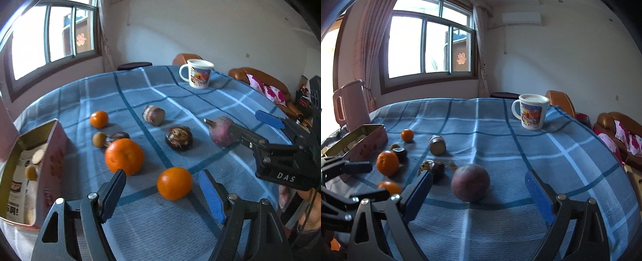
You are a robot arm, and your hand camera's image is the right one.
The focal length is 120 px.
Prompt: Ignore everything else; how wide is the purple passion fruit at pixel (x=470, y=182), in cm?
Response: 4.7 centimetres.

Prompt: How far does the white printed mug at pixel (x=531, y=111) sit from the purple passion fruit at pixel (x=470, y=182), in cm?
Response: 28.0 centimetres.

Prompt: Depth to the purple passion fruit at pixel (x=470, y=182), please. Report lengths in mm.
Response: 131 millimetres.

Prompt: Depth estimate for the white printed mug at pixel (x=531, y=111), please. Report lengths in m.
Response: 0.322 metres.

